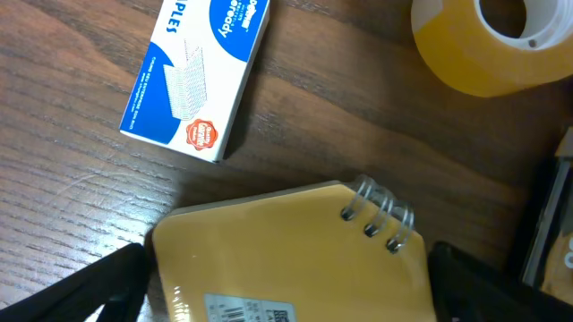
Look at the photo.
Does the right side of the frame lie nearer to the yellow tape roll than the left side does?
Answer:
yes
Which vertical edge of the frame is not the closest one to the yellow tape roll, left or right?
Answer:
left
